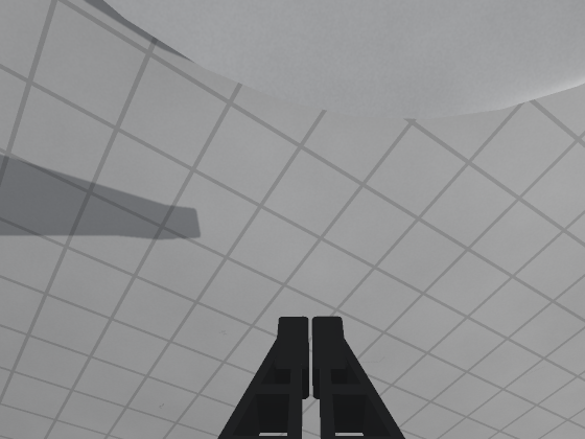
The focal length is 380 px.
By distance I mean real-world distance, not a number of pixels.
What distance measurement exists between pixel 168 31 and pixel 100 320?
113mm

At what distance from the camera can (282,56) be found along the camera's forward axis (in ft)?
0.31

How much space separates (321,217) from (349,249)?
0.02 metres

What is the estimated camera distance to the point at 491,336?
0.16 metres

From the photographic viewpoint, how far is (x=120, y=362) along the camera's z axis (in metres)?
0.16

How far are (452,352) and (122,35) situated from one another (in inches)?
6.69

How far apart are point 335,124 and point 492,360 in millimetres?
131

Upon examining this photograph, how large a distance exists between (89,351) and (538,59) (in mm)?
185

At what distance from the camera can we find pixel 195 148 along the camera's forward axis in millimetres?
118

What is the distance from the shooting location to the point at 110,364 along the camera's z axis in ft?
0.54

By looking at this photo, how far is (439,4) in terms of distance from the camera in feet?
0.30

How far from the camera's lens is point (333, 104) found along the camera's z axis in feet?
0.32

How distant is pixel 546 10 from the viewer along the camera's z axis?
0.298 feet

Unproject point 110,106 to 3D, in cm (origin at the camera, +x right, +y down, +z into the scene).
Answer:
(-5.2, -3.3, 11.1)

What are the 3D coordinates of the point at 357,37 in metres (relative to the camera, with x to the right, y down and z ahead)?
(0.016, -0.044, 0.093)

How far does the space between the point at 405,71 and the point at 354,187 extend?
0.04m

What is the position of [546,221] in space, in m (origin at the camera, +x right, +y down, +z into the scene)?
(0.091, 0.001, 0.134)

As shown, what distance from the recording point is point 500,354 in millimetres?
168
